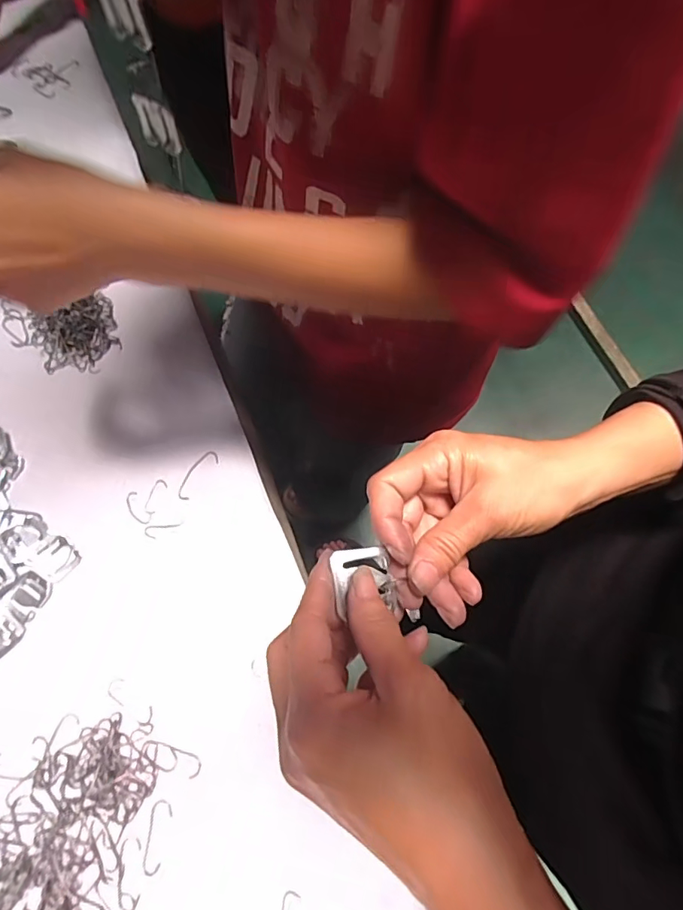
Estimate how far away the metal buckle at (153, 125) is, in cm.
32.3
